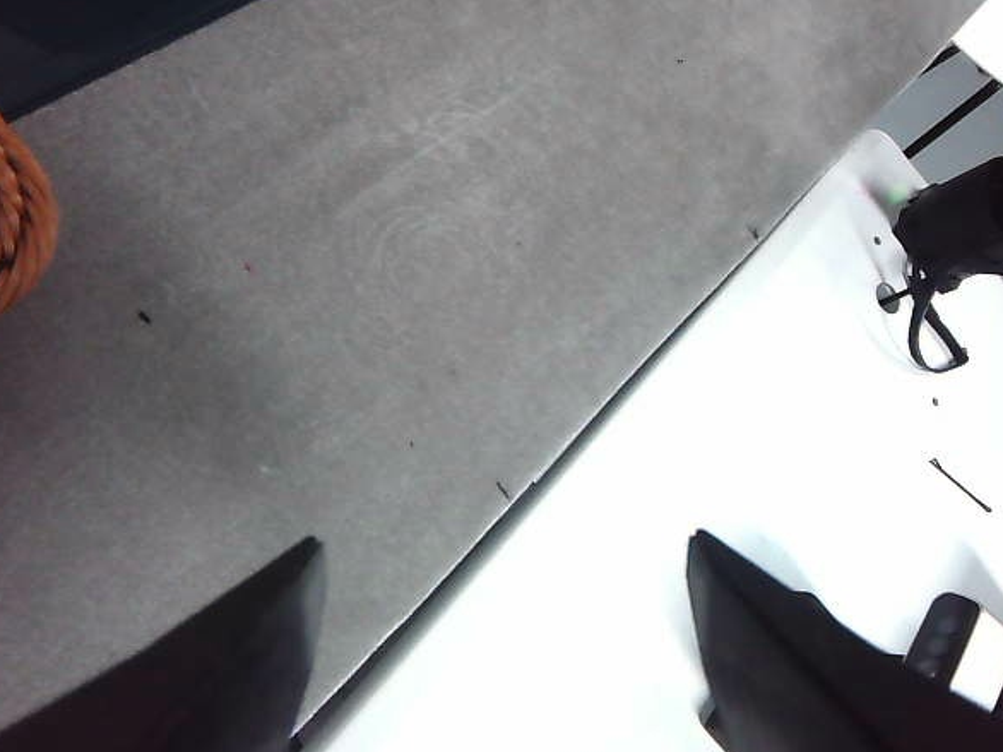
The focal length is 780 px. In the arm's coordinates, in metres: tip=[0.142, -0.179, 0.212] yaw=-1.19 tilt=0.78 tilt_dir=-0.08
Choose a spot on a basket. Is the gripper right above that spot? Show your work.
Basket: pixel (4, 214)
Where the gripper would land: (307, 600)
Error right in the picture ≈ -0.105 m
Error up in the picture ≈ 0.103 m
Picture right, in the arm's axes = (cos(yaw), sin(yaw)) = (cos(-1.19), sin(-1.19)) = (0.372, -0.928)
Picture up, in the arm's axes = (-sin(yaw), cos(yaw)) = (0.928, 0.372)
Move = error right * picture right + error up * picture up = -0.105 * (0.372, -0.928) + 0.103 * (0.928, 0.372) = (0.057, 0.136) m
Target = tip + move = (0.142, -0.179) + (0.057, 0.136) = (0.199, -0.043) m
Length of the move = sqrt(0.057^2 + 0.136^2) = 0.147 m
Lined up (within 0.02 m)? 0.147 >= 0.02, so no
